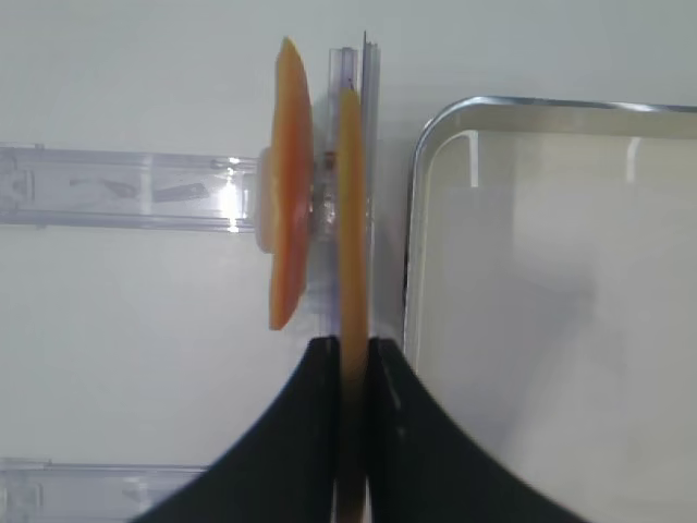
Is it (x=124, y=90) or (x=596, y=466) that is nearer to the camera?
(x=124, y=90)

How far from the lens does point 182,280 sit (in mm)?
251

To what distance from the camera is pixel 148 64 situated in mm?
240

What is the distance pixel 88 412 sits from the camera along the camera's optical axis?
256 mm

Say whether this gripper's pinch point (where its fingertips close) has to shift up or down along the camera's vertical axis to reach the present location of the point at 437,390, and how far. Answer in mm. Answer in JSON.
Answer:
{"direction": "down", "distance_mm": 45}

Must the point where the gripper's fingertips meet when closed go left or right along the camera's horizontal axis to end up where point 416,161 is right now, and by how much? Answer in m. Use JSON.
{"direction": "right", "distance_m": 0.028}

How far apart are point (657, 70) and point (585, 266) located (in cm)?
9.2

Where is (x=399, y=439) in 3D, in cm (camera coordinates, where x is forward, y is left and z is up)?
(7.8, -0.7, -2.9)

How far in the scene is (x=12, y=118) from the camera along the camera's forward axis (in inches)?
9.53

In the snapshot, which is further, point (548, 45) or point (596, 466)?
point (596, 466)

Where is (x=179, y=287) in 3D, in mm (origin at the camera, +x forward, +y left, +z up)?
(251, 80, -23)

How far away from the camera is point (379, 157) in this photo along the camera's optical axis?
24.3cm

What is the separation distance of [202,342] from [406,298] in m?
0.10

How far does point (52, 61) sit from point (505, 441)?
27.4cm

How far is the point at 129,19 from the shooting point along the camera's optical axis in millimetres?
238

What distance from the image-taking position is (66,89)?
241 millimetres

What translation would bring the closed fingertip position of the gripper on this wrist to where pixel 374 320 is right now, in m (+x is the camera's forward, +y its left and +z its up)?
(0.130, -0.010, -0.011)

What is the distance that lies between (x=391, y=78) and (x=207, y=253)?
11.6 centimetres

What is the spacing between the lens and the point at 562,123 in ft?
0.77

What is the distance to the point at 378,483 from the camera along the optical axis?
3.66 inches

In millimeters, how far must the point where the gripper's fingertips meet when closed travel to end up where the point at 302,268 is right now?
54

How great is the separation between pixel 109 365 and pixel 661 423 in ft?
0.87

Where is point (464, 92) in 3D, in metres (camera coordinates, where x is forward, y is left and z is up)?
(0.241, -0.051, 0.066)

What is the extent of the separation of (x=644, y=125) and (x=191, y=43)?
0.20 meters

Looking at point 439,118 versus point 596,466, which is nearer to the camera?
point 439,118
